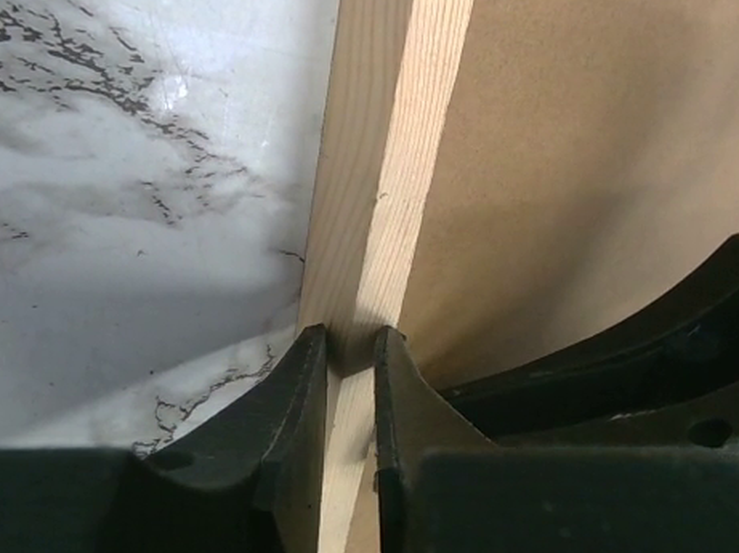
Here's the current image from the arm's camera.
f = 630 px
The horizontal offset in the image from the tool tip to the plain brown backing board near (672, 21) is 0.091 meters right.
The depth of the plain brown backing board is 0.179 meters.
